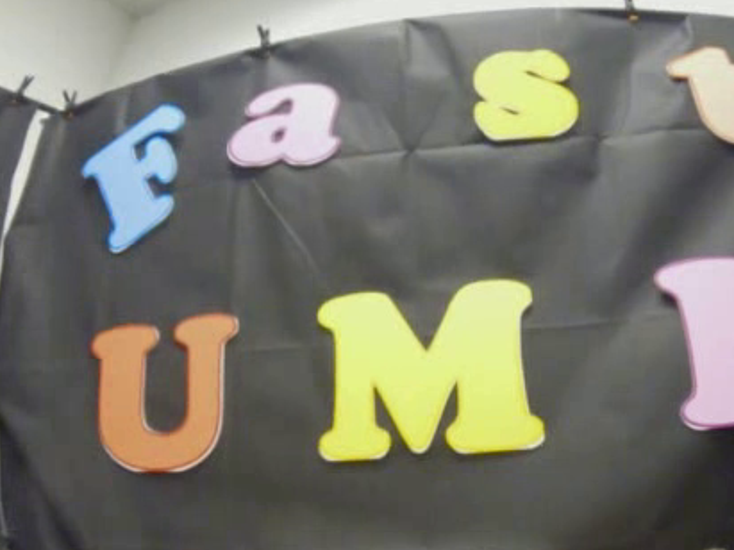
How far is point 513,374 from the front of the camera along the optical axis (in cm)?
89.4

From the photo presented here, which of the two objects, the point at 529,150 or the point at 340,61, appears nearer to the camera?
the point at 529,150

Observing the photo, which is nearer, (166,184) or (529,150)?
(529,150)

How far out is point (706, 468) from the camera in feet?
2.37

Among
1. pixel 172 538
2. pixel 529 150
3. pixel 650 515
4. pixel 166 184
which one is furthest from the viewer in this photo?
pixel 166 184

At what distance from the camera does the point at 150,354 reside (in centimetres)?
104.4

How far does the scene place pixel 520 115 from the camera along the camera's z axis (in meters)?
1.09

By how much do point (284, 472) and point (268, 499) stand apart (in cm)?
6.0

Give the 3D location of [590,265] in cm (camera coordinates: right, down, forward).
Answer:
(37.1, -3.0, 92.4)

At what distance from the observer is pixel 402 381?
942mm

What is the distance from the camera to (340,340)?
100.0 centimetres

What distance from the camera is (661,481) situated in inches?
28.92

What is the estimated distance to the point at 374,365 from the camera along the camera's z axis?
3.171 ft

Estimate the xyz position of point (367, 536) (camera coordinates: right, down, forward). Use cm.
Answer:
(-1.0, 46.6, 82.8)

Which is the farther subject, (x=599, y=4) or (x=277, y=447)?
(x=599, y=4)

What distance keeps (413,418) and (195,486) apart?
1.364 feet

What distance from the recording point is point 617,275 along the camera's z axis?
0.90 meters

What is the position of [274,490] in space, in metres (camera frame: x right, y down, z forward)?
(-0.166, 0.398, 0.896)

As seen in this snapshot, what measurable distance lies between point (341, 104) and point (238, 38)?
0.60 m

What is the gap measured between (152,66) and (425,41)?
2.891 feet

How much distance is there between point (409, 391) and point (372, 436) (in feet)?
0.34

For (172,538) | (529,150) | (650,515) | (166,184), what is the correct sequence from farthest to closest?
1. (166,184)
2. (529,150)
3. (172,538)
4. (650,515)

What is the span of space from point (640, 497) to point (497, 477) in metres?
0.23
